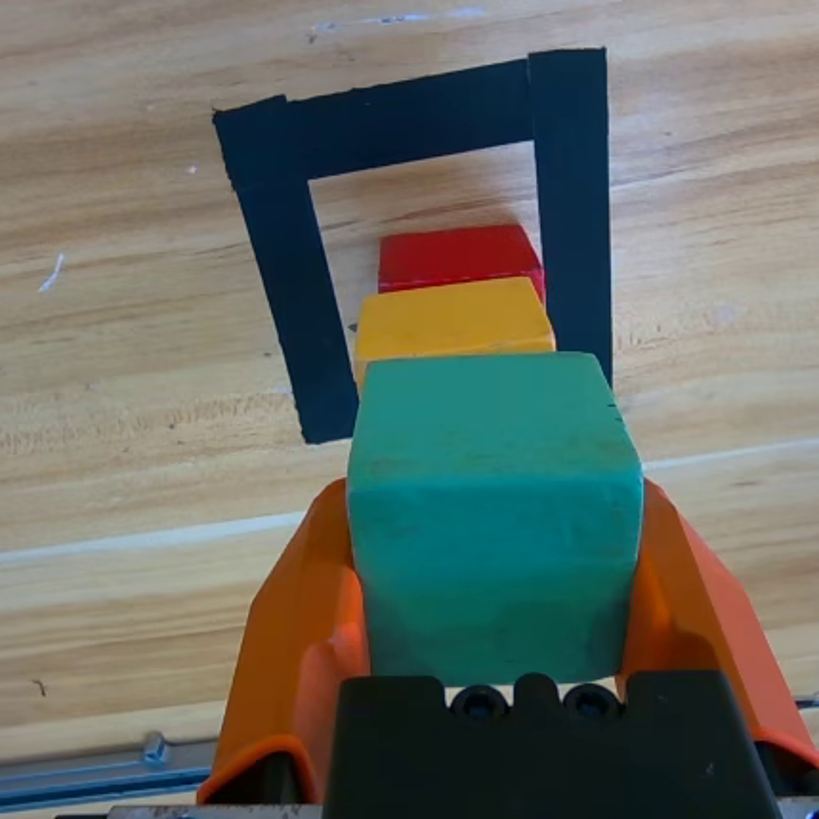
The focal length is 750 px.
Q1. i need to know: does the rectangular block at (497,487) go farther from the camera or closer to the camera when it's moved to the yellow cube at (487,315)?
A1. Farther

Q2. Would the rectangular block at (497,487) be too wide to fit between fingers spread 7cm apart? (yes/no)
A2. No

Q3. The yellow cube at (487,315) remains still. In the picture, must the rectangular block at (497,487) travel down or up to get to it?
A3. Up

